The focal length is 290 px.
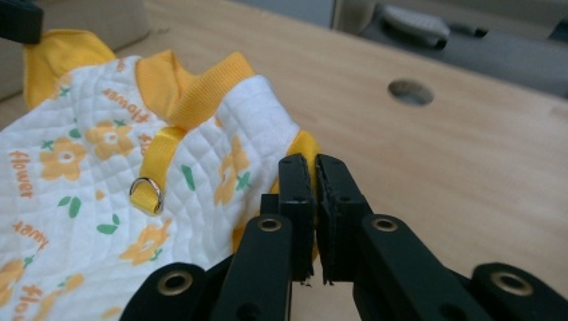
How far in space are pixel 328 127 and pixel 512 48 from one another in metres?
1.866

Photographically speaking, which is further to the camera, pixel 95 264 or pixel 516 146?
pixel 516 146

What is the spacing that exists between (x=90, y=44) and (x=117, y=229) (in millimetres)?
135

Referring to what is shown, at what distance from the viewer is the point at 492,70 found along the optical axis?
1417 mm

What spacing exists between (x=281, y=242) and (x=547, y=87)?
1.788 m

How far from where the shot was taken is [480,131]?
0.278 meters

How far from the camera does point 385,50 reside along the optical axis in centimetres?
38.0

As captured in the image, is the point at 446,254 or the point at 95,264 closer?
the point at 95,264

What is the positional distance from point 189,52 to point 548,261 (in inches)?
15.37

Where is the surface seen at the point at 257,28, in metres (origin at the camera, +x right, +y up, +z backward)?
(-0.036, 0.186, -0.410)

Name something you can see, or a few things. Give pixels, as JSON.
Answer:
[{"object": "metal ring", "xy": [146, 194]}]

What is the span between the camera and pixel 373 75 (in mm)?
338

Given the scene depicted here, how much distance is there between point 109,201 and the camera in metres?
0.174

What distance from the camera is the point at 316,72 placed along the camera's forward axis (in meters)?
0.336

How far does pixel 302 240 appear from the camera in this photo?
0.248 ft

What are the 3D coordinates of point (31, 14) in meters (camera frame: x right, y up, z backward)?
(-0.159, 0.092, -0.183)

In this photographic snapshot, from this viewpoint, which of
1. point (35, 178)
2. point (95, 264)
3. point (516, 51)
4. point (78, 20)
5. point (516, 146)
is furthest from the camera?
point (516, 51)

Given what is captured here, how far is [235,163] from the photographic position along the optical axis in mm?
119
